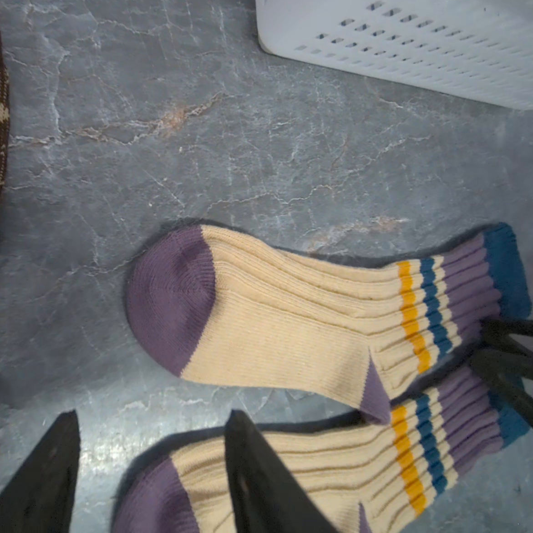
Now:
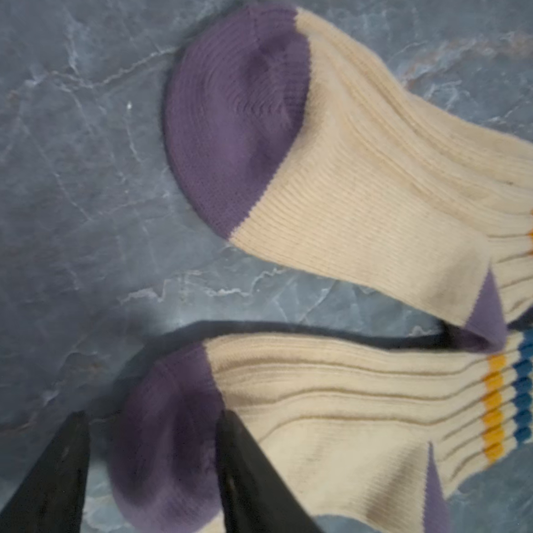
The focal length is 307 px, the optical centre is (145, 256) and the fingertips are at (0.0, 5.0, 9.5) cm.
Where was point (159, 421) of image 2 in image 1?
[143, 521]
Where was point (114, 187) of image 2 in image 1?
[117, 332]
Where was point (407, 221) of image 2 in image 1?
[305, 336]
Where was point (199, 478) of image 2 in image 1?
out of view
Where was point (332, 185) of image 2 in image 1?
[245, 325]
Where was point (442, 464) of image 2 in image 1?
[377, 520]
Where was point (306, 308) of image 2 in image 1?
[252, 411]
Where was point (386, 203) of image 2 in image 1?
[287, 328]
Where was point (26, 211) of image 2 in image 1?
[61, 352]
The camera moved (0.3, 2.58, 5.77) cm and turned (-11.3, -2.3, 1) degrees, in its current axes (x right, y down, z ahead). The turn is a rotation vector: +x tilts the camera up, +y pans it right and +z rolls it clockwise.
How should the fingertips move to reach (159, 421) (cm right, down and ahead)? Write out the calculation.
Match in image 1: (143, 521)
Lens distortion: small
Without the rotation = (143, 521) rotated by (11.3, 2.3, -1) degrees = (158, 430)
Parallax in y = 430 − 421 = 9 px, too small to triangulate
Depth by eye ≈ 10.1 cm
Right of the camera ≈ 0.4 cm
Down from the camera ≈ 5.1 cm
From the fingertips = (right, down, depth) − fingertips = (0.4, 5.1, 10.1) − (0.0, 5.0, 9.5) = (0.4, 0.1, 0.6) cm
Between the fingers? yes
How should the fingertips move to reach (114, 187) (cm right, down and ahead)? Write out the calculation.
Match in image 1: (117, 332)
Lens distortion: small, but non-square pixels can throw off triangulation
Depth by eye ≈ 9.8 cm
Right of the camera = (x − centre x) × depth / focal length = (114 − 145) × 9.8 / 307 = -1.0 cm
Down from the camera = (y − centre y) × depth / focal length = (187 − 256) × 9.8 / 307 = -2.2 cm
From the fingertips = (right, down, depth) − fingertips = (-1.0, -2.2, 9.8) − (0.0, 5.0, 9.5) = (-1.0, -7.2, 0.3) cm
Between the fingers? no
